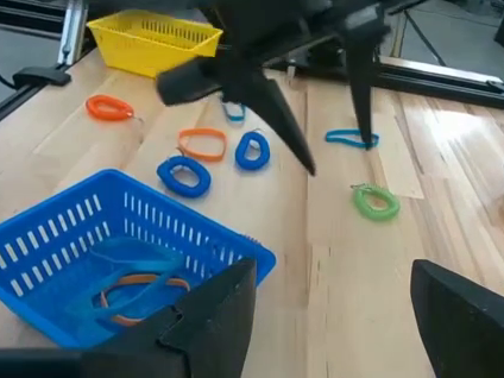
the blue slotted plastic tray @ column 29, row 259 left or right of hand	left
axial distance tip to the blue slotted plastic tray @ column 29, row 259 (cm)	13
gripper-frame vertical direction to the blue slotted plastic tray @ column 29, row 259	down
